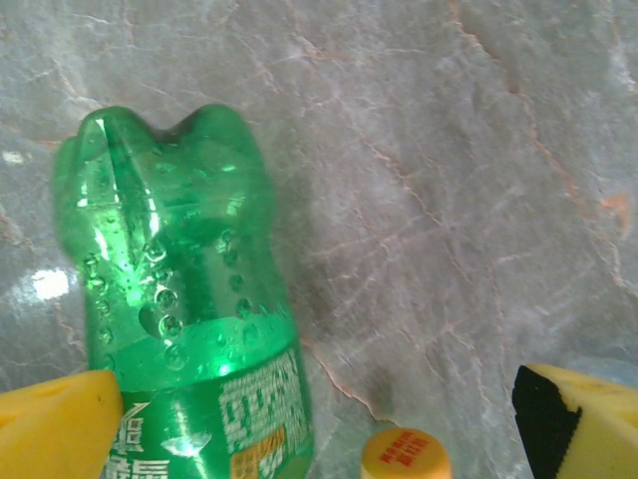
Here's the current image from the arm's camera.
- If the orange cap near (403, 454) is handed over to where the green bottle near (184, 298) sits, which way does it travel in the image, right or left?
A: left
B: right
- A
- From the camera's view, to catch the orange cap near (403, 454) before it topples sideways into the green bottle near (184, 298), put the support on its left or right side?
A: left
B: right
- A
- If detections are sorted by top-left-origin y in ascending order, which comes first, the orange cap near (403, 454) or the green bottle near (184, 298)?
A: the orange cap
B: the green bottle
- B
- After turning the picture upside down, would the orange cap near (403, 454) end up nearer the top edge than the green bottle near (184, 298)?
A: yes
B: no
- A
